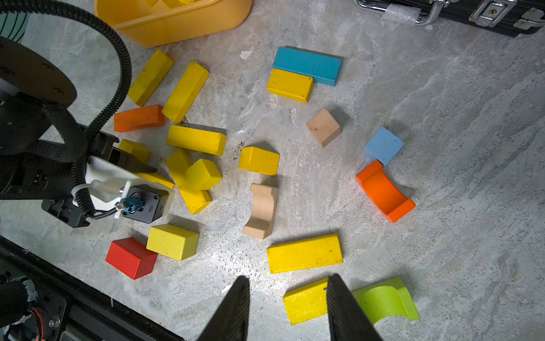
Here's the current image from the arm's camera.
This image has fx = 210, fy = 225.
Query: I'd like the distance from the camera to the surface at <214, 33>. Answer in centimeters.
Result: ~33.5 centimeters.
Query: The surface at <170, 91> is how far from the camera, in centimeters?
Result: ~35.1 centimeters.
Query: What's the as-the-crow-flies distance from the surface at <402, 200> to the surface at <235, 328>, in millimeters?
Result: ~218 millimeters.
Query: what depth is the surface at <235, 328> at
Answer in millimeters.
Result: ~74 millimeters.
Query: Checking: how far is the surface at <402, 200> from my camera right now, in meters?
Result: ~0.224 meters.
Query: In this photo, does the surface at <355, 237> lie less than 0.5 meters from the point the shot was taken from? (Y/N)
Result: Y.
